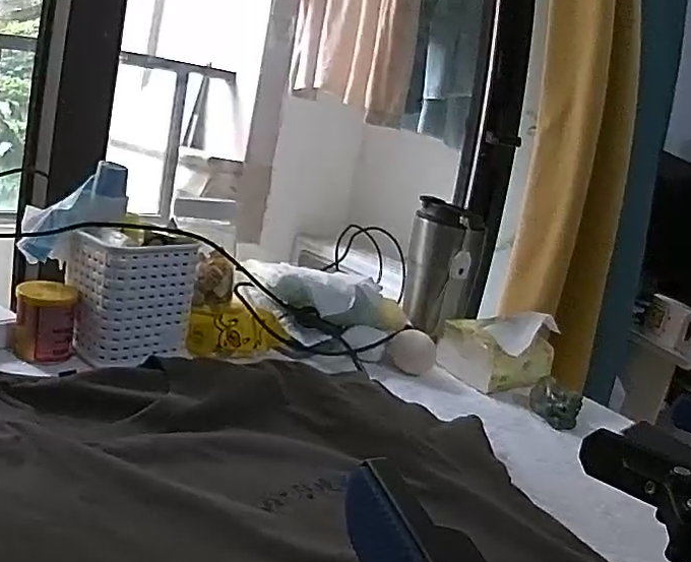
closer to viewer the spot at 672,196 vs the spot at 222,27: the spot at 672,196
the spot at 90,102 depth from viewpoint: 0.57 m
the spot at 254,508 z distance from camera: 0.37 m
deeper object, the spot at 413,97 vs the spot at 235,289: the spot at 413,97
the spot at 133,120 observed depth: 2.22 m
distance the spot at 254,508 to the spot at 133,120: 2.12 m
